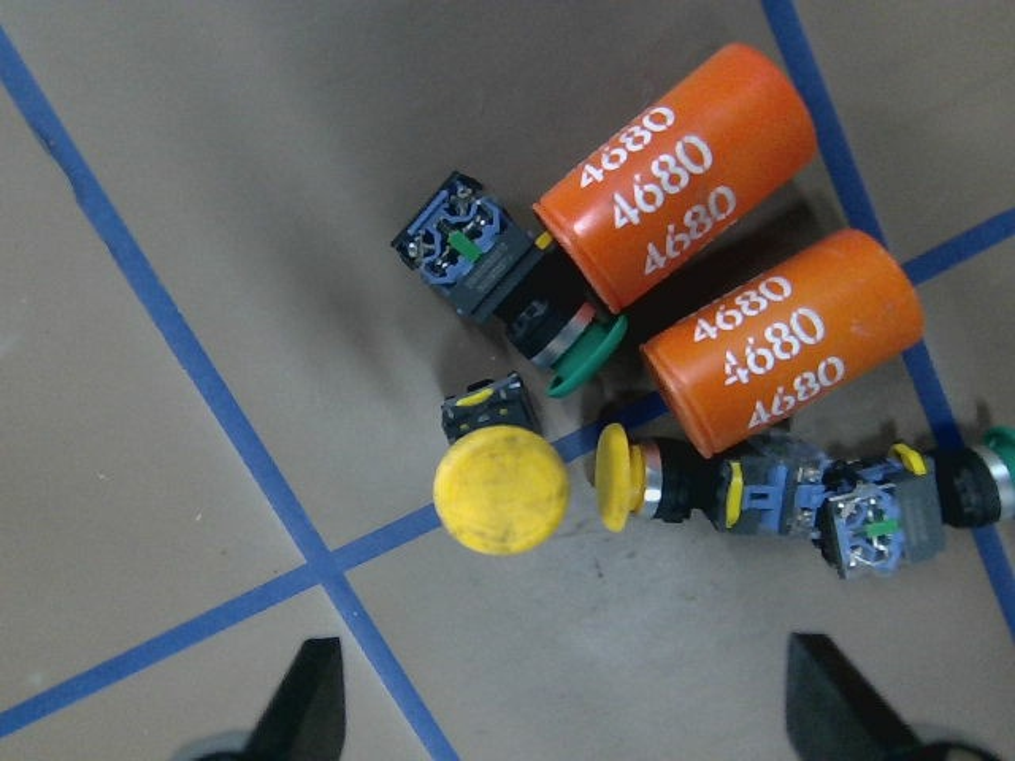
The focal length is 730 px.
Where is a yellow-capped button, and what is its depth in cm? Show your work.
Location: (501, 490)
Edges: (433, 489), (568, 489)
Apparent size = 568 - 433 = 135 px
Actual size ≈ 3.8 cm
Depth = focal length * actual size / apparent size = 730 * 3.8 / 135 = 20.5 cm
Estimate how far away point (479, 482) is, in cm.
20.4
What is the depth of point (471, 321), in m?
0.269
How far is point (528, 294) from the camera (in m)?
0.239
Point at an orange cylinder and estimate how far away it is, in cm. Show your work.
Location: (836, 309)
Edges: (669, 405), (903, 272)
Apparent size = sqrt((903 - 669)^2 + (405 - 272)^2) = 269 px
Actual size ≈ 8.2 cm
Depth = focal length * actual size / apparent size = 730 * 8.2 / 269 = 22.3 cm
